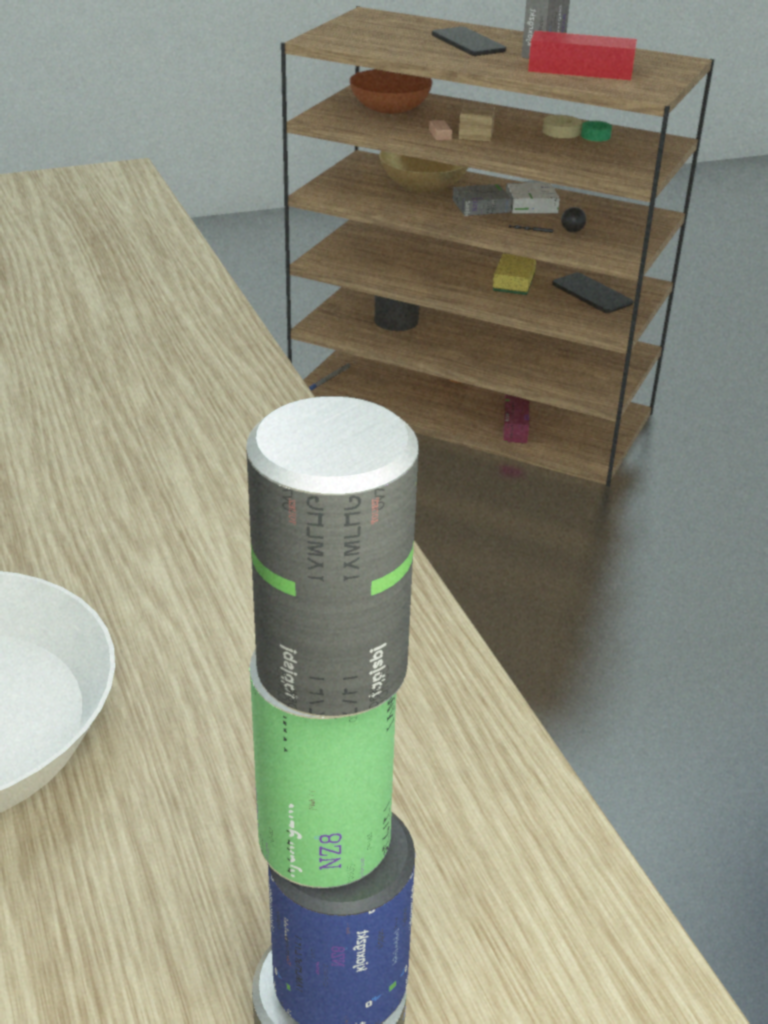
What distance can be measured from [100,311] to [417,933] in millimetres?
880

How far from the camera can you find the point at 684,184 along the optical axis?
346.5cm

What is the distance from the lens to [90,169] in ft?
5.782

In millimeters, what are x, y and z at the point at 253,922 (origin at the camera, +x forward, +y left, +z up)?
(757, 79, -248)

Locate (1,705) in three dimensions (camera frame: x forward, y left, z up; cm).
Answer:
(89.5, 27.4, -13.8)

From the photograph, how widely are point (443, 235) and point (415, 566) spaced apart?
1203 mm

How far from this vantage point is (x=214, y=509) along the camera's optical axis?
3.621ft

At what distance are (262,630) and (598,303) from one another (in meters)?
1.779

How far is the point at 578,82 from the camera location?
6.352ft

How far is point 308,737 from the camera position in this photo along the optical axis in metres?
0.540

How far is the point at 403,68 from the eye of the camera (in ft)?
6.569

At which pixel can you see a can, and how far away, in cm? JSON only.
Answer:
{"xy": [322, 789], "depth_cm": 55.8}

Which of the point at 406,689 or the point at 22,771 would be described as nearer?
the point at 22,771

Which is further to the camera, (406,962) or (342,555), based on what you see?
(406,962)

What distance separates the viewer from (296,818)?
573 mm

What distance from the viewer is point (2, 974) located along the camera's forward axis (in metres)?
0.724

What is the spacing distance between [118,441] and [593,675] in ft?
2.997
